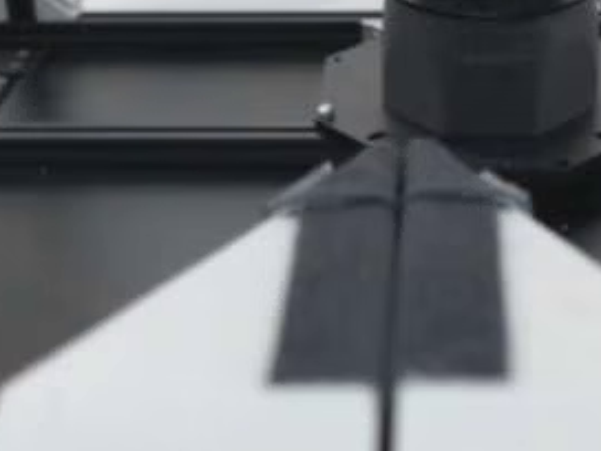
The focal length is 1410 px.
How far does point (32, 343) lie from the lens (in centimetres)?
64.7

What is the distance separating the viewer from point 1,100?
897 mm

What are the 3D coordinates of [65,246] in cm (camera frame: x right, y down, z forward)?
(-11.8, 1.0, 71.7)

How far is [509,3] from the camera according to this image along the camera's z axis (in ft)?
2.292

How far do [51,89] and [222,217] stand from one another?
0.208 m

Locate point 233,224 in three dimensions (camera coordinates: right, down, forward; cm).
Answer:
(-3.4, -0.1, 72.3)

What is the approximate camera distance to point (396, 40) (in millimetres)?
731

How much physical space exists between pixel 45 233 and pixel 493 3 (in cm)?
25.7

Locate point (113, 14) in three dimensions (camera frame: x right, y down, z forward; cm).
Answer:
(-12.4, -14.1, 94.6)

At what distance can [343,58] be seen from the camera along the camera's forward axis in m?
0.826

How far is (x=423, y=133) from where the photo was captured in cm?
73.5

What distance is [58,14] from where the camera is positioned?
3.116ft

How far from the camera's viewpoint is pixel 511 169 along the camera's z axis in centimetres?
69.8

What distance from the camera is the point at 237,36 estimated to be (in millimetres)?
927
